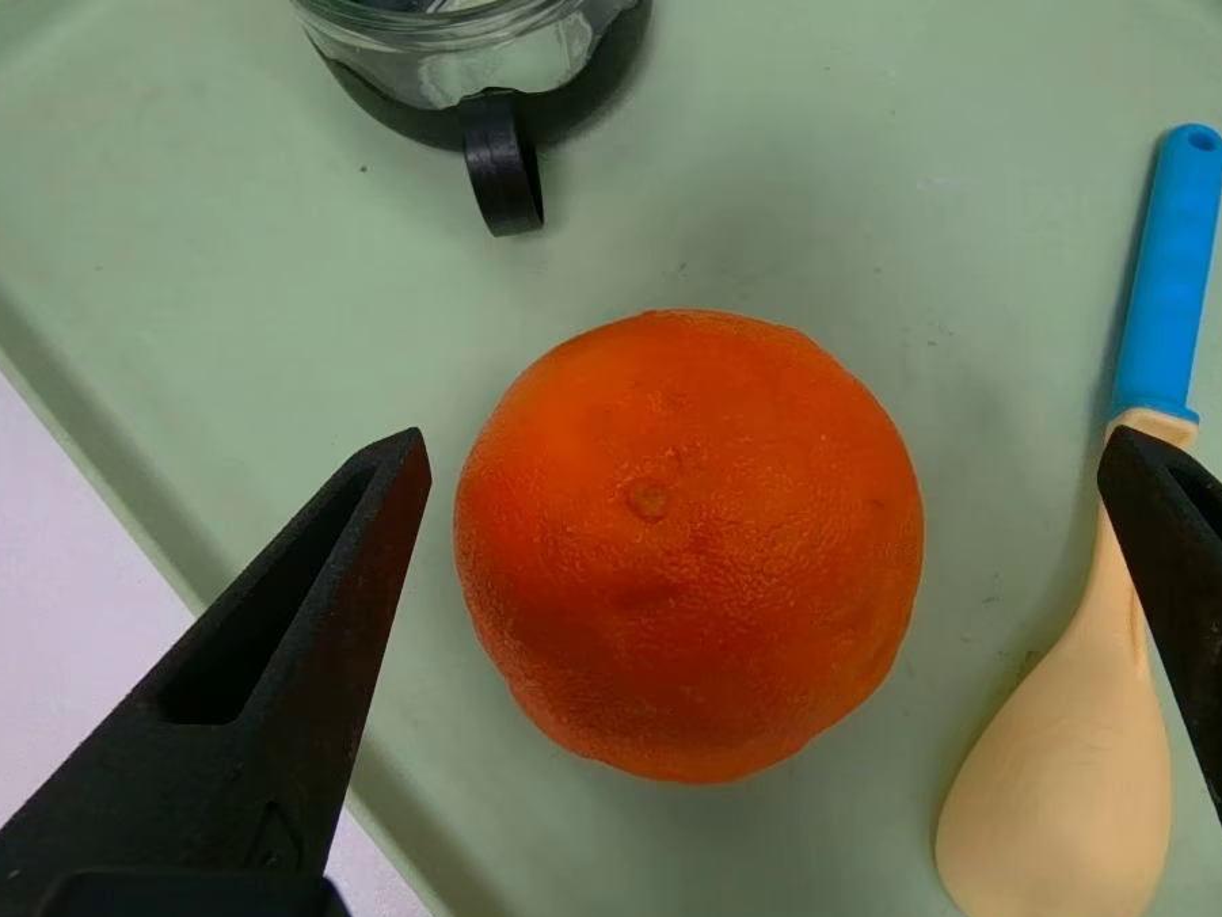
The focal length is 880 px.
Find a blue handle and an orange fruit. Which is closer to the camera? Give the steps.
Blue handle: at (1169, 282), depth ~ 18.3 cm
Orange fruit: at (693, 524), depth ~ 11.0 cm
Depths: 11.0 < 18.3
Answer: orange fruit
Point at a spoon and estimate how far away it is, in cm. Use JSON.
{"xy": [1054, 822], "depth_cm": 16.0}
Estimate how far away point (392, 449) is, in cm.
11.7
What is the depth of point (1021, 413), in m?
0.19
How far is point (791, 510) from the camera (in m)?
0.11
